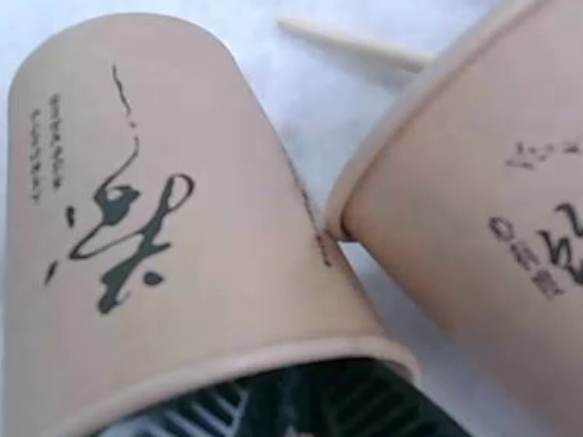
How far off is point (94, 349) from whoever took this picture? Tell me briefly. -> It's roughly 0.124 m from the lens.
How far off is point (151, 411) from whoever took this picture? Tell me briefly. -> It's roughly 0.117 m from the lens.
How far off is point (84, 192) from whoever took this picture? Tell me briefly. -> It's roughly 0.146 m from the lens.
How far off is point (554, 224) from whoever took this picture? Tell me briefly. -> It's roughly 0.113 m from the lens.
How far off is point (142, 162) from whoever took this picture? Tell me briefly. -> It's roughly 0.147 m from the lens.
